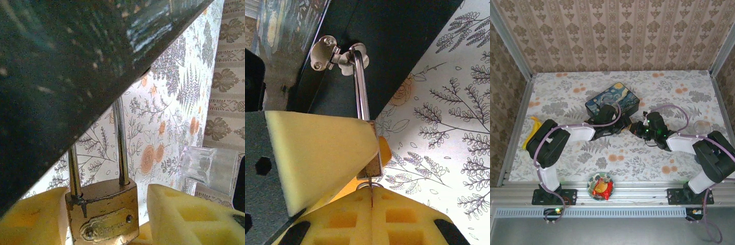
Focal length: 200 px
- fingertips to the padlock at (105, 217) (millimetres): 13
